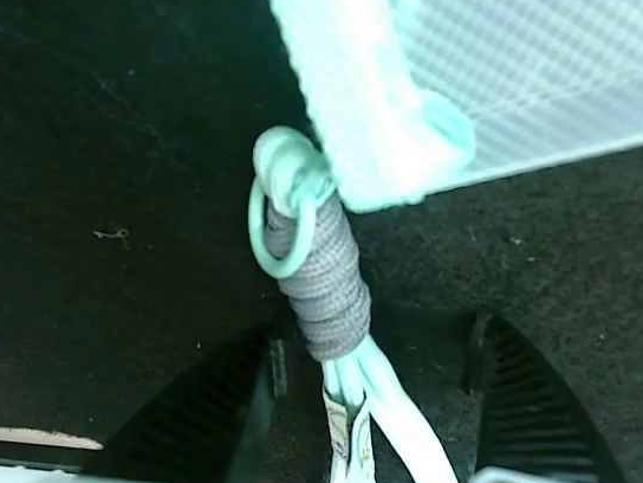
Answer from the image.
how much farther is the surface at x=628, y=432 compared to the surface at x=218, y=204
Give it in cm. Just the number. 3.0
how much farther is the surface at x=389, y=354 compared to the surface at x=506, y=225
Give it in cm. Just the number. 2.6
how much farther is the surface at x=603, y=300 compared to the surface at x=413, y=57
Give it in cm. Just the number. 2.8
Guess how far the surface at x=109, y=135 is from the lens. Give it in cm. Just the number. 11.8
